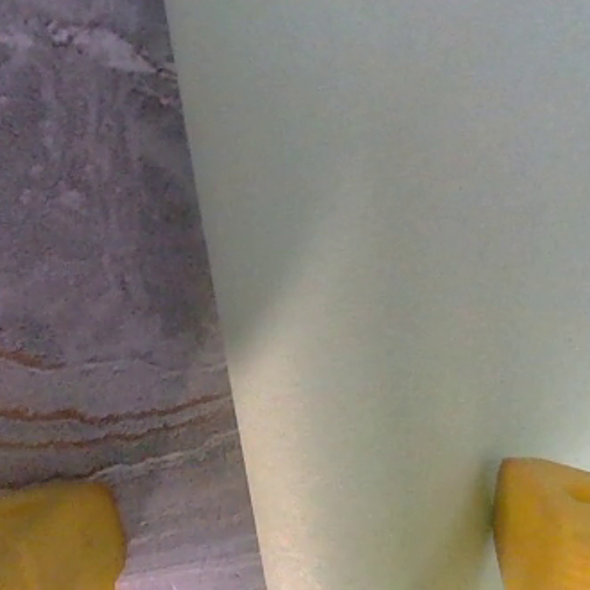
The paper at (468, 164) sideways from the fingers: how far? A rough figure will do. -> Right: 0.02 m
